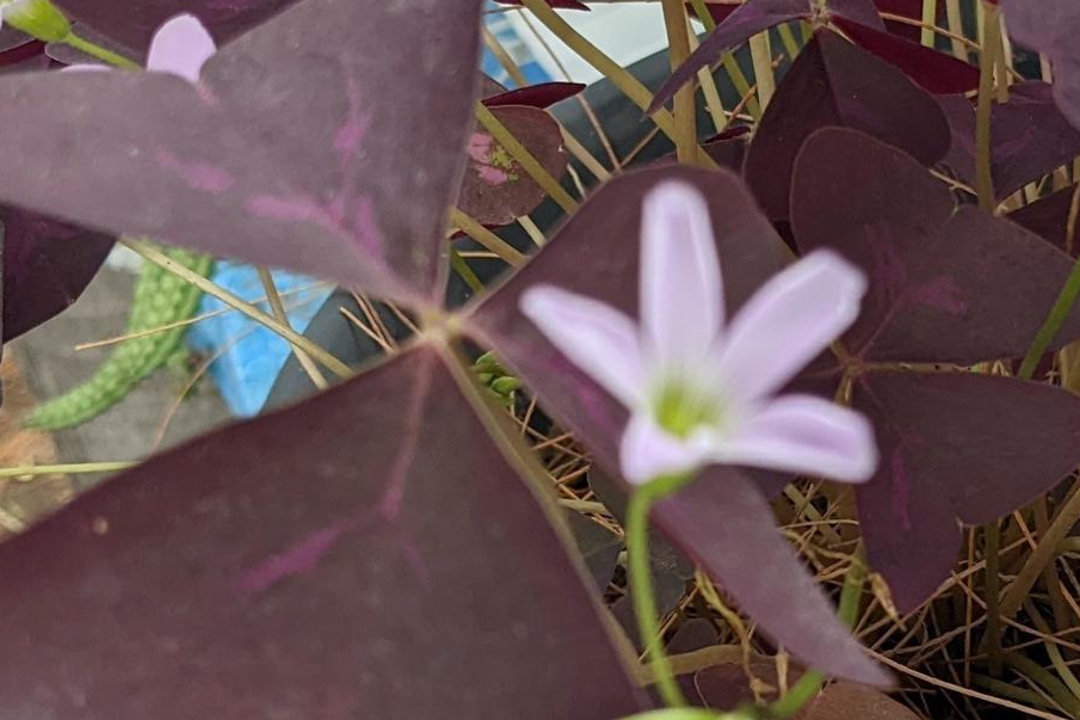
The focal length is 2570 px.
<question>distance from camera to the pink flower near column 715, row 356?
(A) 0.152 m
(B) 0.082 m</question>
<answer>A</answer>
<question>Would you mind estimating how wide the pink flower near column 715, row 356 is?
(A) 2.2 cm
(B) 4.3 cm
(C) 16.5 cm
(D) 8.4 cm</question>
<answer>A</answer>
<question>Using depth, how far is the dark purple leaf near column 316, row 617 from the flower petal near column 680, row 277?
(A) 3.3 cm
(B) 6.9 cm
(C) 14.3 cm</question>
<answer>A</answer>
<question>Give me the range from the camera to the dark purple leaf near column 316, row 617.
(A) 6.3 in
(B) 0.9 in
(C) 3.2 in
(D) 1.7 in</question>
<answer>A</answer>
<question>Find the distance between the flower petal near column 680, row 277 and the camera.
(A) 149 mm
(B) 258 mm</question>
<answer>A</answer>
